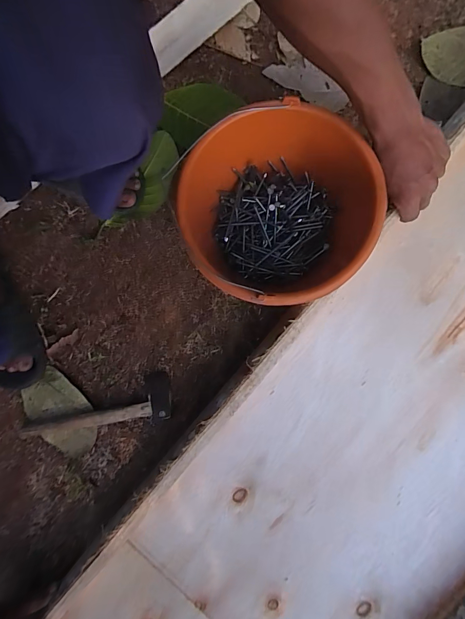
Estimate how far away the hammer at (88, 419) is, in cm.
59.5
